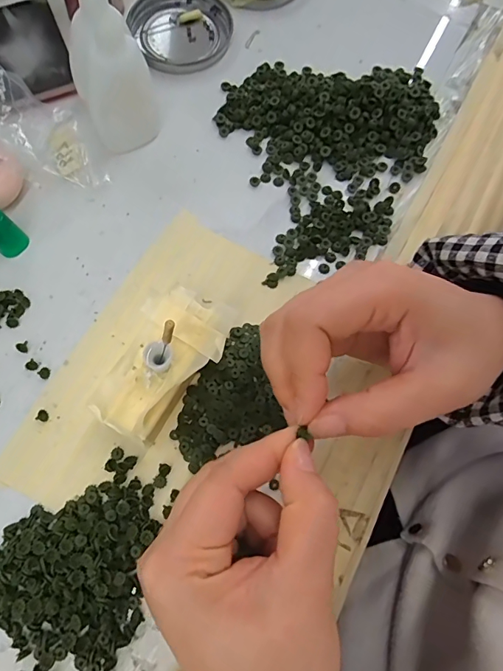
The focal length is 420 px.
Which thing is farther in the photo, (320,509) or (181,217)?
(181,217)

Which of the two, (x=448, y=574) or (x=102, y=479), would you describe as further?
(x=448, y=574)

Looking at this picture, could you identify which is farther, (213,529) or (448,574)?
(448,574)

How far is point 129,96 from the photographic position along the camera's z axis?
0.862ft

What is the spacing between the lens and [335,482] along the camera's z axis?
0.798 feet

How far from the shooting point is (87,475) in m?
0.22

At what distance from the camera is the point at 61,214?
0.27 meters

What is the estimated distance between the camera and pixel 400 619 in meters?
0.31

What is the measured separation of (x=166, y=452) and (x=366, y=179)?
0.23m

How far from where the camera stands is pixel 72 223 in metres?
0.27

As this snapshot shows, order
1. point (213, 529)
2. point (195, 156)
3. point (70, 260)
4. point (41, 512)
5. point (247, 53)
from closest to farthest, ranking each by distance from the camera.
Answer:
point (213, 529) → point (41, 512) → point (70, 260) → point (195, 156) → point (247, 53)

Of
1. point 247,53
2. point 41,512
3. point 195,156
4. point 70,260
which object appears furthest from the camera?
point 247,53

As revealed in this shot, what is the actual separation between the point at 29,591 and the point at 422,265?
27.4 centimetres

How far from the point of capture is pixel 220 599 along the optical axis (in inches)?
5.58

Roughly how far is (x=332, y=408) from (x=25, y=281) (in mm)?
202

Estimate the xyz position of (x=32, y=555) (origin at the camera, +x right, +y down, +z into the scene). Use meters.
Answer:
(-0.112, 0.113, 0.198)

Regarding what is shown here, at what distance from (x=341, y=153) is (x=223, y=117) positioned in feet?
0.29

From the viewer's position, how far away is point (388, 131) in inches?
12.46

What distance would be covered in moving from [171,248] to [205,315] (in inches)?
2.80

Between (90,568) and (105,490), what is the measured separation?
0.04 meters

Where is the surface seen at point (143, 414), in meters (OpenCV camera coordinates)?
(-0.056, 0.040, 0.208)

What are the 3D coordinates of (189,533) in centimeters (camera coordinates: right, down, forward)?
(-2.3, 7.2, 14.9)

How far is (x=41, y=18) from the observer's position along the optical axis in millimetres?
319
